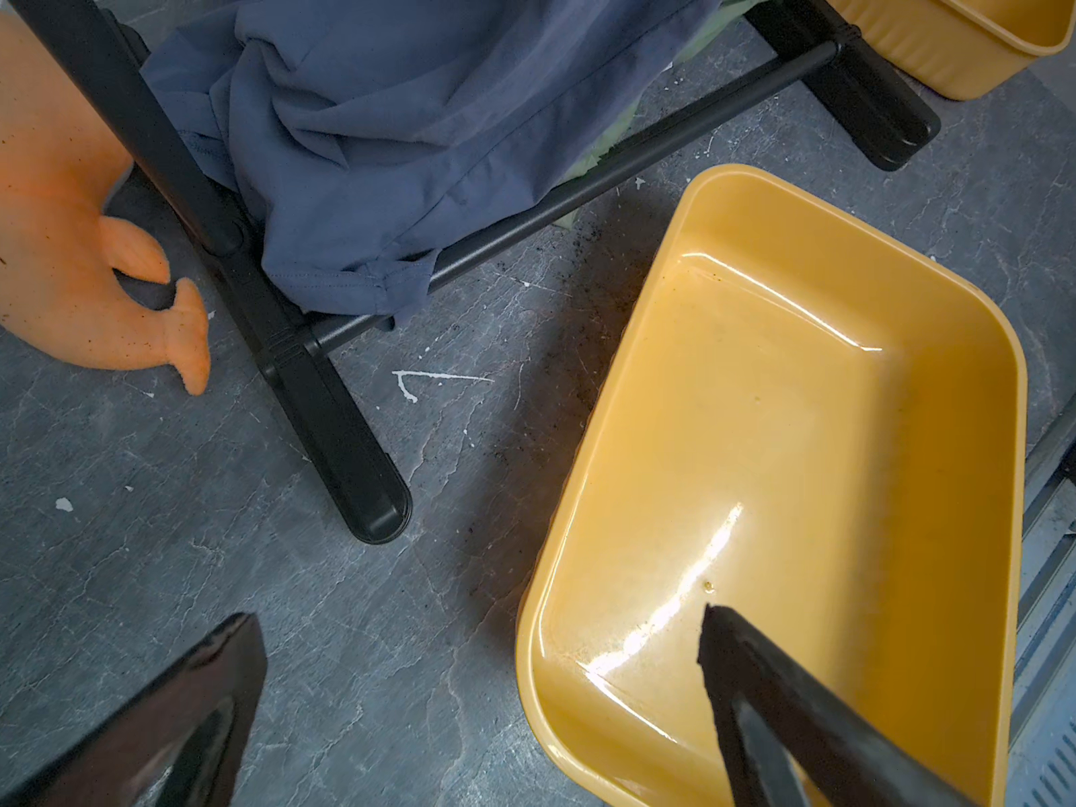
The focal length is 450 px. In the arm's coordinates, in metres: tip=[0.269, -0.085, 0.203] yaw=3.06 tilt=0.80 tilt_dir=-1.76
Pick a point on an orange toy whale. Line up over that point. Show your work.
Orange toy whale: pixel (10, 197)
Spot straight below the gripper: (445, 580)
Gap right in the picture ≈ -0.233 m
Gap up in the picture ≈ 0.179 m
Picture right, in the arm's axes = (cos(yaw), sin(yaw)) = (cos(3.06), sin(3.06)) = (-0.997, 0.082)
Picture up, in the arm's axes = (-sin(yaw), cos(yaw)) = (-0.082, -0.997)
Move = gap right · picture right + gap up · picture up = -0.233 · (-0.997, 0.082) + 0.179 · (-0.082, -0.997) = (0.218, -0.198) m
New position = tip + move = (0.269, -0.085) + (0.218, -0.198) = (0.487, -0.283) m
Distance to move = √(0.218² + (-0.198)²) = 0.294 m
Lined up to begin with (within 0.02 m)? 0.294 ≥ 0.02, so no
